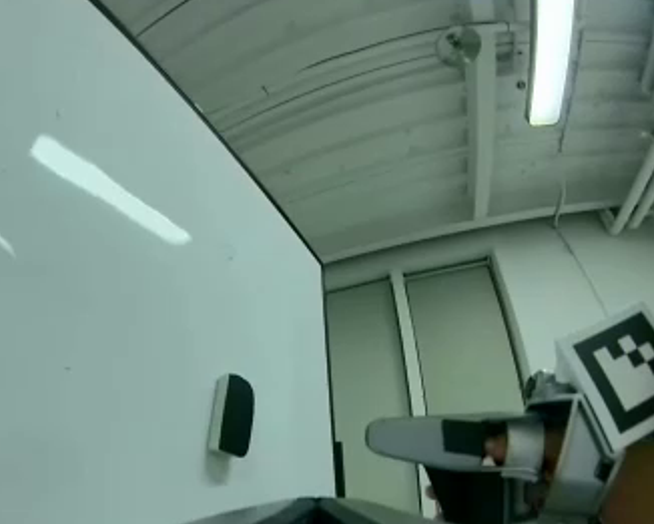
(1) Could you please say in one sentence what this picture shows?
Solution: The picture shows an indoor space with a whiteboard and an eraser on it, a grey device bearing a black-and-white marker, and a lit white ceiling overhead.
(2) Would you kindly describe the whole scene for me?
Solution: A large, glossy white board fills the left side, with a black and white eraser resting against it. On the right, a grey gripper-like device with a black-and-white square marker is held up in front of a pale wall with tall panels. Above, there is a white ceiling with exposed beams, pipes and a bright tube-shaped light.
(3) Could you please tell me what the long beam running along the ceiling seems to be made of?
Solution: Painted metal, it seems.
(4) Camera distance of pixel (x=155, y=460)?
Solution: That's 230 millimetres.
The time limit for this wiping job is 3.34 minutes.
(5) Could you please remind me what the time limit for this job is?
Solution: The time limit for this job is 3.34 minutes.
